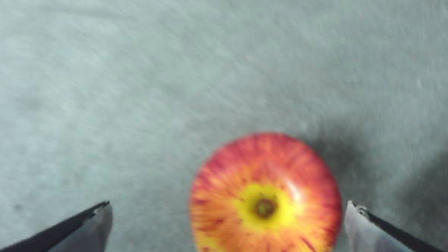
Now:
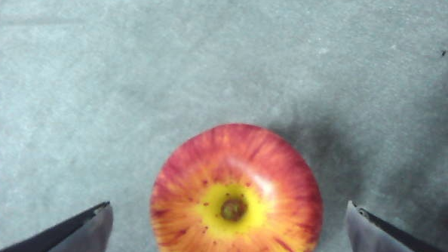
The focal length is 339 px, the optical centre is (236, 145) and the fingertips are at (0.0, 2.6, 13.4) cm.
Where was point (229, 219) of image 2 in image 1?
[261, 215]
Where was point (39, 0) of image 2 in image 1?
out of view
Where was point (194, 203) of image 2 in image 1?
[232, 197]
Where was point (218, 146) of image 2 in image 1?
[260, 151]
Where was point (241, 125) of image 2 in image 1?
[281, 136]
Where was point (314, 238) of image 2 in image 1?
[333, 242]
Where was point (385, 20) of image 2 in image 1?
[414, 59]
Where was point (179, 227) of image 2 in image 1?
[218, 216]
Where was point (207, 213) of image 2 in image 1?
[242, 208]
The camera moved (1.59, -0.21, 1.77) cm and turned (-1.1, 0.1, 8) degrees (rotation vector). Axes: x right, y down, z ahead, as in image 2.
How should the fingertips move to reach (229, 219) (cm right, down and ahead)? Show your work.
Same point in image 1: (261, 215)
Lens distortion: small
With the camera's turn undone = (261, 215) rotated by (1.1, -0.1, -8) degrees = (269, 204)
Parallax in x = 269 - 229 = 40 px
Pixels from centre = 269 - 236 = 33 px
Depth = (focal length * move right - pixels from centre * move ahead) / parallax = (339 * 1.59 - 33 * 1.77) / 40 = (539.01 - 58.41) / 40 = 480.6 / 40 = 12.0 cm
Right of the camera = (x - centre x) * depth / focal length = (229 - 236) * 12.0 / 339 = -0.2 cm
Down from the camera = (y - centre y) * depth / focal length = (219 - 145) * 12.0 / 339 = 2.6 cm
From the fingertips = (right, down, depth) - fingertips = (-0.2, 2.6, 12.0) - (0.0, 2.6, 13.4) = (-0.2, 0.0, -1.4) cm
Would closing now pinch that exact spot? yes
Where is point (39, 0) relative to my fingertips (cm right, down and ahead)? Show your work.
Same point in image 1: out of view, so can't triangulate
Depth by eye ~ 25.4 cm
Right of the camera = (x - centre x) * depth / focal length = (39 - 236) * 25.4 / 339 = -14.8 cm
Down from the camera = (y - centre y) * depth / focal length = (0 - 145) * 25.4 / 339 = -10.9 cm
From the fingertips = (right, down, depth) - fingertips = (-14.8, -10.9, 25.4) - (0.0, 2.6, 13.4) = (-14.8, -13.5, 12.0) cm
Would closing now pinch that exact spot? no
